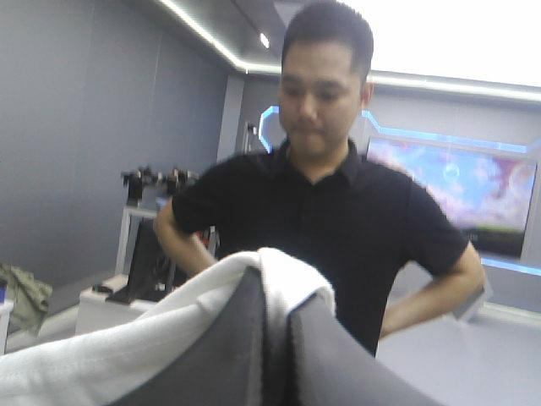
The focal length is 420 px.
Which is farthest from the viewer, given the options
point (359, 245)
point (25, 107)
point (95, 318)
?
point (25, 107)

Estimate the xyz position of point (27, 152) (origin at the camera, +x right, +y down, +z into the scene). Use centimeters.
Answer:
(-165.3, -20.9, 288.1)

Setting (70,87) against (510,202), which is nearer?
(70,87)

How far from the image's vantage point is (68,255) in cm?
338.1

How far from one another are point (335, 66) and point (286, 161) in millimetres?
259

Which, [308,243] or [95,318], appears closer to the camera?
[308,243]

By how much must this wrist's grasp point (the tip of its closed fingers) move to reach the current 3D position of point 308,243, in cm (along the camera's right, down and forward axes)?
(7.9, 9.3, 74.9)

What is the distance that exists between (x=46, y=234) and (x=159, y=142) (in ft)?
4.966

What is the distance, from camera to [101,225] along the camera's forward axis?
368.4 cm

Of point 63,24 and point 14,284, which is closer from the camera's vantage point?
point 14,284

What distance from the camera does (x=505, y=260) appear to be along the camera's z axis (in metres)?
4.779

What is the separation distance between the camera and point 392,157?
5.140 metres

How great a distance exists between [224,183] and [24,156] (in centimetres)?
246.0

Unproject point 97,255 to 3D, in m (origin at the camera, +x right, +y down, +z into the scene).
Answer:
(-1.511, 0.631, 3.698)

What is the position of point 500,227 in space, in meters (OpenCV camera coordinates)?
(2.618, 0.498, 4.790)

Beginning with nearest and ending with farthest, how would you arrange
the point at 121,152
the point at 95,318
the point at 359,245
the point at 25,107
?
the point at 359,245, the point at 95,318, the point at 25,107, the point at 121,152

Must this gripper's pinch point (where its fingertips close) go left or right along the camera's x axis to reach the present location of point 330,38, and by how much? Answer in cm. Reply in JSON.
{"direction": "right", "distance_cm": 10.5}

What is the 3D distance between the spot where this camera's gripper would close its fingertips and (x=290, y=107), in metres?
0.701

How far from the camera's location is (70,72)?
3.129m

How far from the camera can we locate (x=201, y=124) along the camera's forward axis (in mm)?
5095

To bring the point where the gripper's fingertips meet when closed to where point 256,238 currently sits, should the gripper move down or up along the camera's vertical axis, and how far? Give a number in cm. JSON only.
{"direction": "down", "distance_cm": 8.9}

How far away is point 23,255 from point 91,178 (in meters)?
0.793

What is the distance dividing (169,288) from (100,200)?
5.287ft

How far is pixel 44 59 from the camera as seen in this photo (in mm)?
2900

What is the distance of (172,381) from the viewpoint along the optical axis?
0.214 feet

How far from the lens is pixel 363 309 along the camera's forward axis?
0.867 meters

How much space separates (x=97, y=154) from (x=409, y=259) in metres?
3.150
